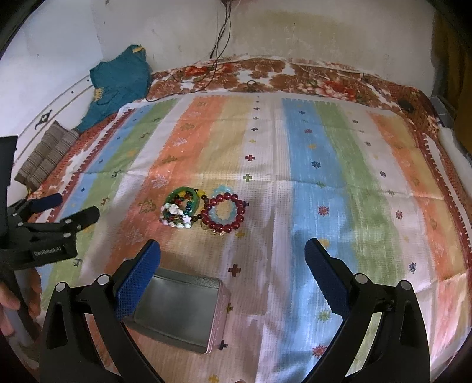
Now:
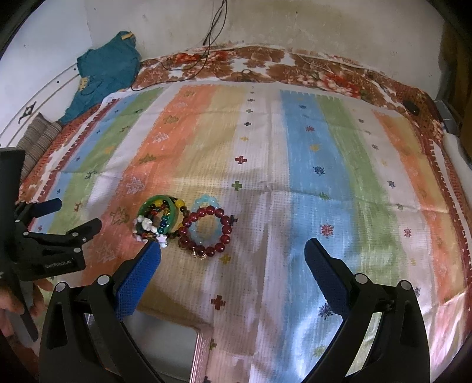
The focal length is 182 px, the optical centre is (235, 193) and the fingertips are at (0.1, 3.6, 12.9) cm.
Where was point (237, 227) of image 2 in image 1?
[249, 209]
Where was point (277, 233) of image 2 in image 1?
[281, 213]
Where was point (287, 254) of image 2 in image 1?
[290, 228]
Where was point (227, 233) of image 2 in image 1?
[241, 213]
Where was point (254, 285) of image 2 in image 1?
[264, 253]
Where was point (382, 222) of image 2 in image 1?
[373, 205]
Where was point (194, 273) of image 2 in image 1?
[214, 247]
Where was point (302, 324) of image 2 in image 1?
[306, 287]
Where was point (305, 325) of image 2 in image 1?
[309, 287]
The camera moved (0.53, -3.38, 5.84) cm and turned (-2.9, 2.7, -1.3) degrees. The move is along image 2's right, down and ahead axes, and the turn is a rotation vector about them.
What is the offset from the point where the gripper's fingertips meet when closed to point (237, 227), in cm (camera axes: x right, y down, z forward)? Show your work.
Match in image 1: (249, 209)
Lens distortion: small
Corrected for the turn = (249, 209) rotated by (2.9, -2.7, 1.3) degrees = (240, 200)
Disparity in y = 200 - 227 = -27 px
Pixels from centre = 200 - 193 = 7 px
Depth = (focal length * move down - pixels from centre * move ahead) / disparity = (182 * (-3.38) - 7 * 5.84) / (-27) = (-615.16 - 40.88) / (-27) = -656.04 / (-27) = 24.3 cm
Right of the camera = (x - centre x) * depth / focal length = (237 - 235) * 24.3 / 182 = 0.3 cm
Down from the camera = (y - centre y) * depth / focal length = (227 - 193) * 24.3 / 182 = 4.5 cm
Offset = (right, down, depth) - fingertips = (0.3, 4.5, 24.3) - (0.1, 3.6, 12.9) = (0.2, 0.9, 11.4) cm
Between the fingers? no
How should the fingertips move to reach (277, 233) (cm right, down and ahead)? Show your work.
Match in image 1: (281, 213)
Lens distortion: small
Corrected for the turn = (281, 213) rotated by (2.9, -2.7, 1.3) degrees = (271, 204)
Disparity in y = 204 - 233 = -29 px
Pixels from centre = 204 - 193 = 11 px
Depth = (focal length * move down - pixels from centre * move ahead) / disparity = (182 * (-3.38) - 11 * 5.84) / (-29) = (-615.16 - 64.24) / (-29) = -679.4 / (-29) = 23.4 cm
Right of the camera = (x - centre x) * depth / focal length = (277 - 235) * 23.4 / 182 = 5.4 cm
Down from the camera = (y - centre y) * depth / focal length = (233 - 193) * 23.4 / 182 = 5.1 cm
Offset = (right, down, depth) - fingertips = (5.4, 5.1, 23.4) - (0.1, 3.6, 12.9) = (5.3, 1.5, 10.5) cm
Between the fingers? no
